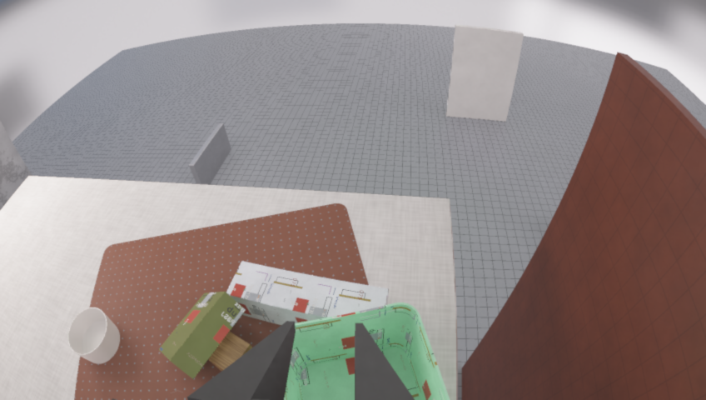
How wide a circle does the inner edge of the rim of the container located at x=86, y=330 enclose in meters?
0.074 meters
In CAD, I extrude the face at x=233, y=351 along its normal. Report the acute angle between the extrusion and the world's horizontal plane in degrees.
90°
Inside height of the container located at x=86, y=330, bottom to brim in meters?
0.031 meters
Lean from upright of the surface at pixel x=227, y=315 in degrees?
42°
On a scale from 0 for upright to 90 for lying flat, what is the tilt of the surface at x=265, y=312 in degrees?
0°
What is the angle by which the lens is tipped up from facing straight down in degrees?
45°
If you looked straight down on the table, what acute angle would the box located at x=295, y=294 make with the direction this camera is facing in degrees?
75°
